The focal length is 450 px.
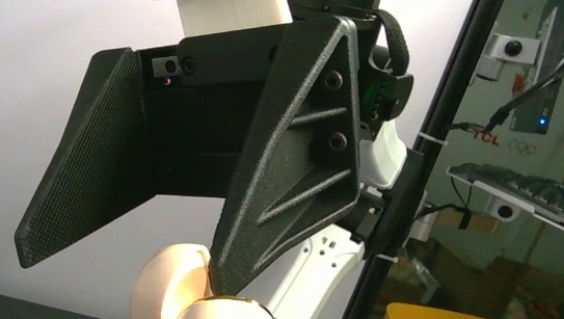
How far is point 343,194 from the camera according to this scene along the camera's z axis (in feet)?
0.578

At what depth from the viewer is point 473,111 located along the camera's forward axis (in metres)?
2.266

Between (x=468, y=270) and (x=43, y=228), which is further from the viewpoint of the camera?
(x=468, y=270)

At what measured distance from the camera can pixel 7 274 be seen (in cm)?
69.7

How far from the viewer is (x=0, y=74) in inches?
24.24

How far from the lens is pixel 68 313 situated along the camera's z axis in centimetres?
66.0

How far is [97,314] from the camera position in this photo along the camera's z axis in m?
0.742

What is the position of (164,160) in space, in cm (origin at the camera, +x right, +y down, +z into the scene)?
(-5.1, 0.0, 18.9)

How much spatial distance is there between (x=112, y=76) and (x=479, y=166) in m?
0.707

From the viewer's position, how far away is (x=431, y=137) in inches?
28.86

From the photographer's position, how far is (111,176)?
0.161 m

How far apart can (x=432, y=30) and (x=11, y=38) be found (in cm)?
62.6

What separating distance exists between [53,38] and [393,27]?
527 mm

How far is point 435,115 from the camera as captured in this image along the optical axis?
2.407 feet

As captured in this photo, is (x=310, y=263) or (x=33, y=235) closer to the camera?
(x=33, y=235)

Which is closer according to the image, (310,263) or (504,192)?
(310,263)

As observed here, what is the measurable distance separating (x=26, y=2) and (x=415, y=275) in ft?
9.280

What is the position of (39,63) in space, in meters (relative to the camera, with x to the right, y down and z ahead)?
(-0.357, -0.141, 0.622)

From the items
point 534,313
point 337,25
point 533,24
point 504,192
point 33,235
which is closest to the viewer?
point 33,235

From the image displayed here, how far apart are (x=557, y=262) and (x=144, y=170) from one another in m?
3.364

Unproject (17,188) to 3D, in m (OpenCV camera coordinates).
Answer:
(-0.417, 0.046, 0.664)

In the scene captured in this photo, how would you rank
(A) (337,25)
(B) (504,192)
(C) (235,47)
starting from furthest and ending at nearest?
(B) (504,192) > (C) (235,47) > (A) (337,25)

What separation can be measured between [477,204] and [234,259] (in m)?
0.782
